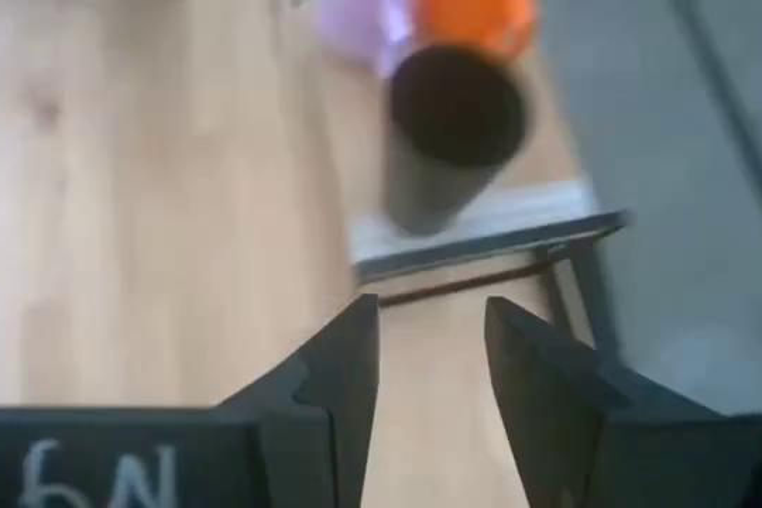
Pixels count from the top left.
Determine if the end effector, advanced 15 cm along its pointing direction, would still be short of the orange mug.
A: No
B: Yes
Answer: B: Yes
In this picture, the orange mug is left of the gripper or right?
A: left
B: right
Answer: B: right
